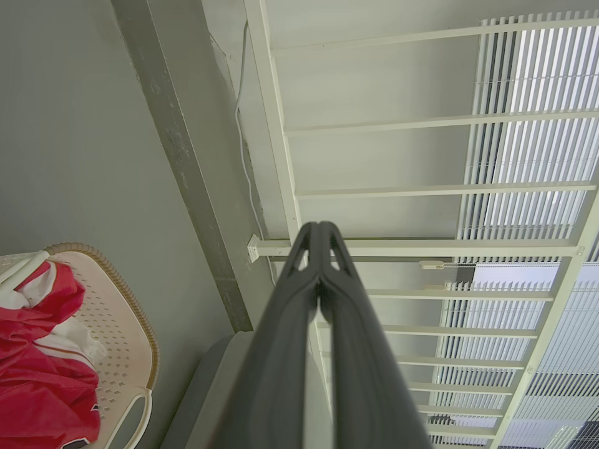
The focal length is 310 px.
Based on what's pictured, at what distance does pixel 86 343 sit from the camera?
0.47 meters

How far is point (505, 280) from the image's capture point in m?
1.00

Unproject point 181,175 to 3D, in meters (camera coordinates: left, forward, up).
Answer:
(0.295, 0.762, 0.123)

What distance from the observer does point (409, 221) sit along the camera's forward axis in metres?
1.06

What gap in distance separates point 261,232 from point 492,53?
2.935 ft

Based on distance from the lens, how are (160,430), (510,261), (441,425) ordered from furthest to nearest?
(441,425) > (510,261) > (160,430)

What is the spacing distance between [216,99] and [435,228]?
2.666 ft

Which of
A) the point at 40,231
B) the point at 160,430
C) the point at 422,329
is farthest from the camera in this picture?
the point at 422,329

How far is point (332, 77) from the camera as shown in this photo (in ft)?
3.01

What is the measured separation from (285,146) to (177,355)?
1.972 ft

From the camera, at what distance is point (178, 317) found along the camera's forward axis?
77.4cm

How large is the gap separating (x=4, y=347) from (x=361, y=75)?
96.7 centimetres

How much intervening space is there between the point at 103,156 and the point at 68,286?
26.5 centimetres

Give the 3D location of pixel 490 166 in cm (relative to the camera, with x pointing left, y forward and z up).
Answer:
(-51.9, 80.6, 15.9)

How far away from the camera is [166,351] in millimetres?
724

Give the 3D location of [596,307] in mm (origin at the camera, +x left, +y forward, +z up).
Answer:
(-1068, 1038, -302)

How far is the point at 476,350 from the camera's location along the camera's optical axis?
117.7 centimetres

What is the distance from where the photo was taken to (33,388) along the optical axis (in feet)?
1.22

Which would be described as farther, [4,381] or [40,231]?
[40,231]

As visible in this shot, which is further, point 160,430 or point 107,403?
point 160,430

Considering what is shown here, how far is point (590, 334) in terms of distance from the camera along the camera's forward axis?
110.0 centimetres

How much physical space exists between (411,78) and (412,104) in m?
0.08

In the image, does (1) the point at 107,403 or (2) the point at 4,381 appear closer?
(2) the point at 4,381
